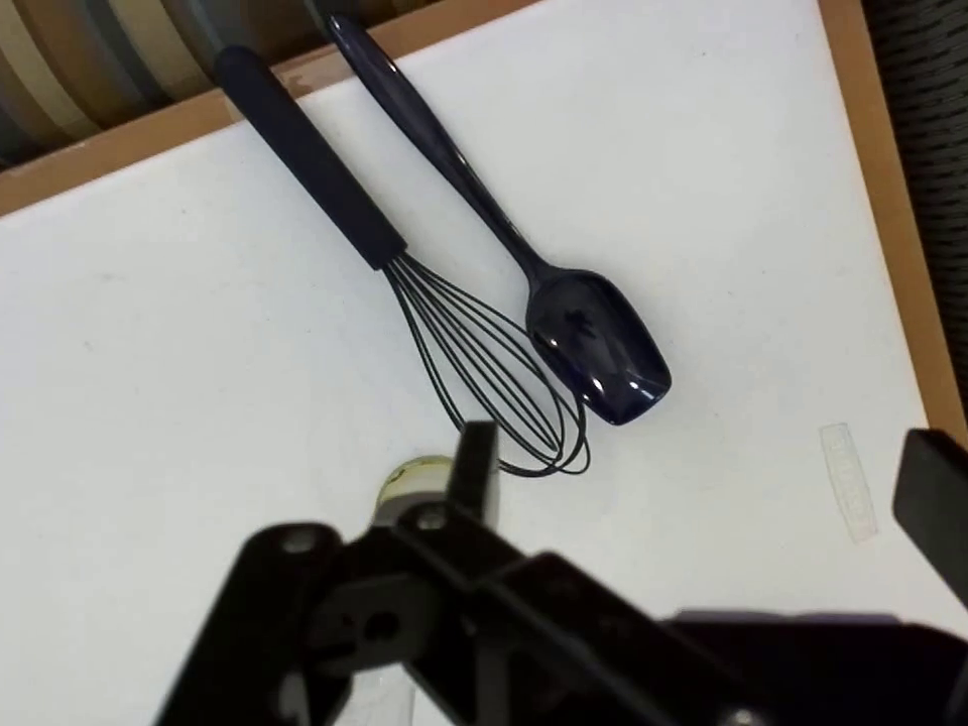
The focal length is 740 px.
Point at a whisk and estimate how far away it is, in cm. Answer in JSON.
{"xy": [472, 344], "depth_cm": 40.1}
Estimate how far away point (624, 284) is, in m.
0.397
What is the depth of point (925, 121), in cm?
45.4
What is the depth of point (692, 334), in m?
0.405
